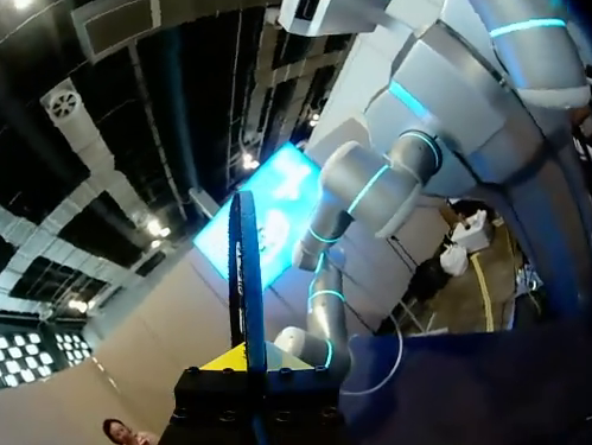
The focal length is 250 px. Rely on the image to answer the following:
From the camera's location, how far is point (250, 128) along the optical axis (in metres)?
6.636

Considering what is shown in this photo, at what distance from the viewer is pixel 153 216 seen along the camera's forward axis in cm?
627.0

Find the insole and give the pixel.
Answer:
(242,259)

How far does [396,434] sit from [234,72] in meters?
6.014

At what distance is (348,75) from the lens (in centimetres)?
238.2

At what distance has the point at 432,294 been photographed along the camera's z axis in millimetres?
2141

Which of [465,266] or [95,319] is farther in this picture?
[95,319]

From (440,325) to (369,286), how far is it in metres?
0.847

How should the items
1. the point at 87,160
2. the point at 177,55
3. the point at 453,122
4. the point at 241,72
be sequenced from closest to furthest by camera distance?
the point at 453,122
the point at 87,160
the point at 177,55
the point at 241,72

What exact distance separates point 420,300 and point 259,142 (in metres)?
6.469

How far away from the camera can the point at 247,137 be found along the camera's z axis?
6.803m

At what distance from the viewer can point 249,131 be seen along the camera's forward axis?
21.840 feet

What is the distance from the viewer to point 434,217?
2.668 metres

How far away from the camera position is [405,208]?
420mm

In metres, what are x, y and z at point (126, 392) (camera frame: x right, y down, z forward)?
(-1.682, 1.716, 1.674)

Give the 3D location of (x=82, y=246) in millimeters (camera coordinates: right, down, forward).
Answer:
(-5174, 452, 4481)

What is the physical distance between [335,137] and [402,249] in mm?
1380

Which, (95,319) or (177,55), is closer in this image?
(177,55)
